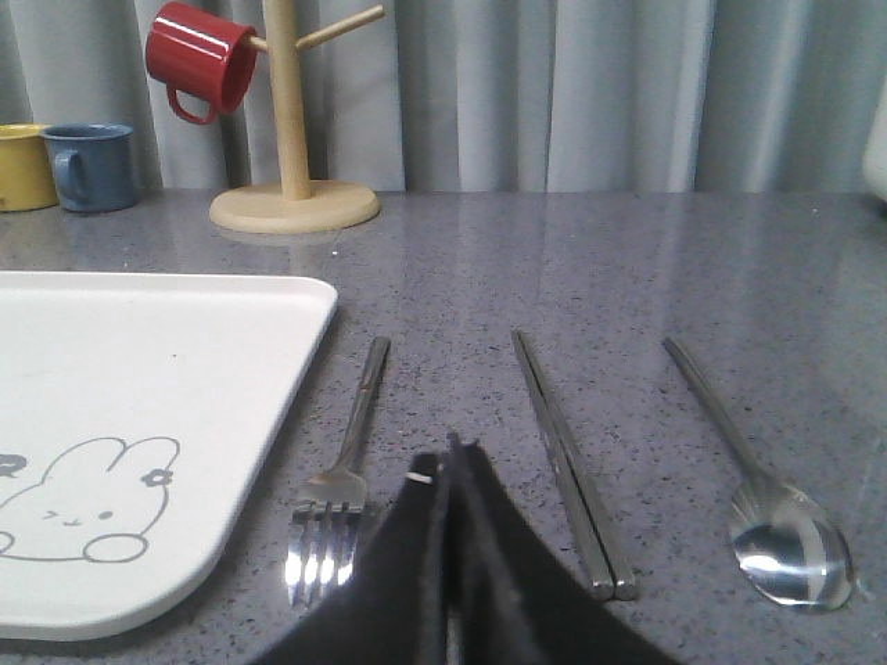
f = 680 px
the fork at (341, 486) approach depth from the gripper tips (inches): 4
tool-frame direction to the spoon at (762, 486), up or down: down
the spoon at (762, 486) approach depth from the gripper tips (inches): 5
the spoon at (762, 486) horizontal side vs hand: right
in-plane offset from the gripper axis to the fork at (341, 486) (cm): left: 4; down: 7
